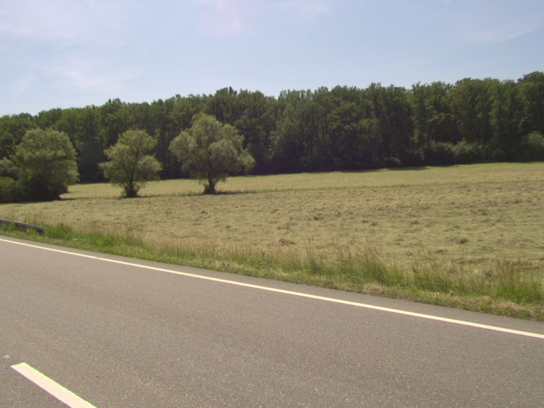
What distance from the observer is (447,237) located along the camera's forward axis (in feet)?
66.2

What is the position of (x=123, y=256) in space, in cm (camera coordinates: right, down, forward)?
(-371, 127, 1106)

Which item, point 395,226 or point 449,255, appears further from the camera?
point 395,226

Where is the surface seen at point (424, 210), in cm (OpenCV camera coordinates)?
(1243, 46, 3720)

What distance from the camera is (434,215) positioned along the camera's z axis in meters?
31.2

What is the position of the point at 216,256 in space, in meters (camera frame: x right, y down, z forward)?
(-1.53, 1.40, 12.23)

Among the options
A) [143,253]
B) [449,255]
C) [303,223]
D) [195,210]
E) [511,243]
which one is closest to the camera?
[143,253]

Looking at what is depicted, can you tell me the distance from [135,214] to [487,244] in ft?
128

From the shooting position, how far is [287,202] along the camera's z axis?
53.8 m

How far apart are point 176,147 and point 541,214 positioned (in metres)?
61.2

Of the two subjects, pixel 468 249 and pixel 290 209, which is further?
pixel 290 209

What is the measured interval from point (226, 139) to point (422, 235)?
196 ft

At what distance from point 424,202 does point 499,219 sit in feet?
50.9

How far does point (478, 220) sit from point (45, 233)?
2276 centimetres

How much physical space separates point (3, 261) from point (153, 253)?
349 centimetres

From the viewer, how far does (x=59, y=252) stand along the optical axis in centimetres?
1183

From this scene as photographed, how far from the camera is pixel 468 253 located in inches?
678

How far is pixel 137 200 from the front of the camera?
240 ft

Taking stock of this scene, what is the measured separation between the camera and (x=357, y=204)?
46334 millimetres

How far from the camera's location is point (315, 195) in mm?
65878

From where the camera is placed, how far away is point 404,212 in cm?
3599

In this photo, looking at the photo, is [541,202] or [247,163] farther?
[247,163]

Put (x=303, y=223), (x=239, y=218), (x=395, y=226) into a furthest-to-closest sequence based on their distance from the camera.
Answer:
1. (x=239, y=218)
2. (x=303, y=223)
3. (x=395, y=226)
